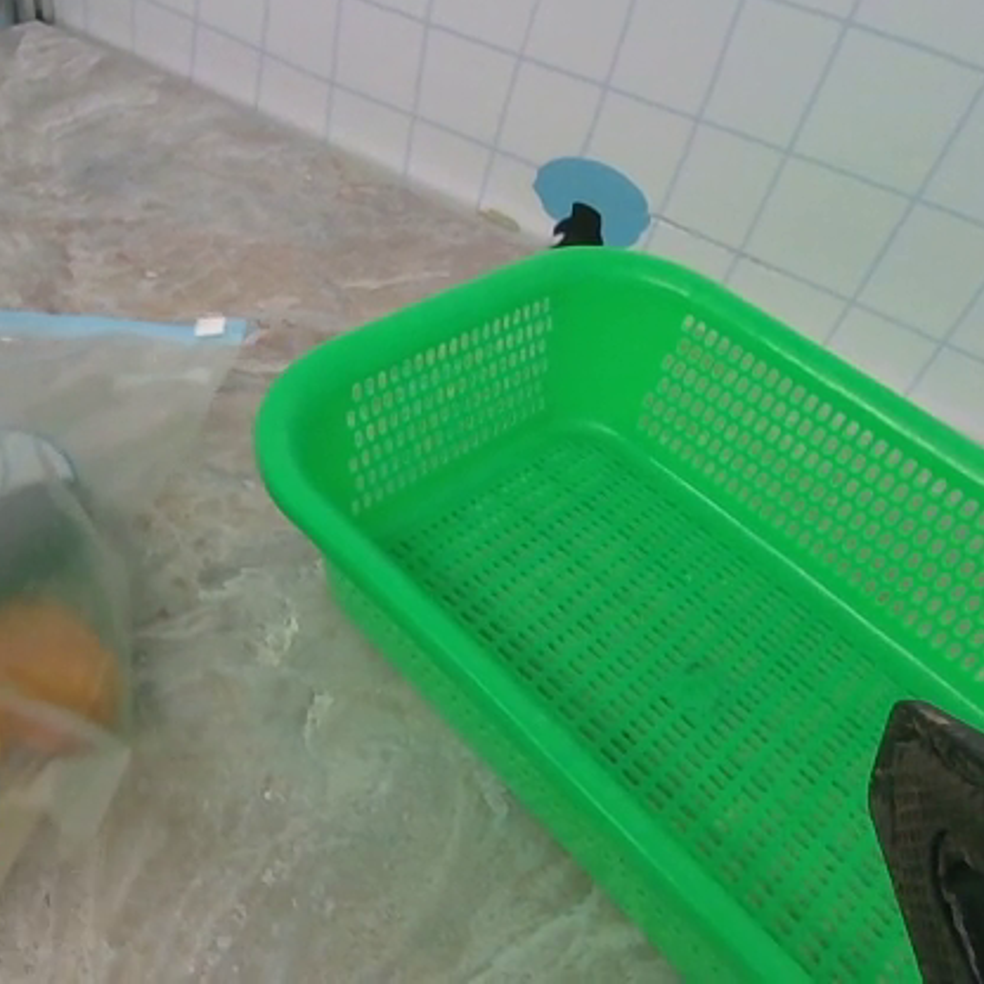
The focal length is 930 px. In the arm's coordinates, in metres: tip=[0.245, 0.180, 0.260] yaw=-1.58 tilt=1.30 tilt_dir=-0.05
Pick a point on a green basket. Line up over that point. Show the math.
Green basket: pixel (450, 393)
Where the gripper would land: below the image
Error right in the image ≈ 0.039 m
Error up in the image ≈ 0.288 m
Image right, in the arm's axes = (cos(yaw), sin(yaw)) = (cos(-1.58), sin(-1.58)) = (-0.009, -1.000)
Image up, in the arm's axes = (-sin(yaw), cos(yaw)) = (1.000, -0.009)
Move = error right × image right + error up × image up = 0.039 × (-0.009, -1.000) + 0.288 × (1.000, -0.009) = (0.288, -0.042) m
Target = tip + move = (0.245, 0.180) + (0.288, -0.042) = (0.533, 0.138) m
Length of the move = √(0.288² + (-0.042)²) = 0.291 m
Lined up before the move (within 0.02 m)? 0.291 ≥ 0.02, so no
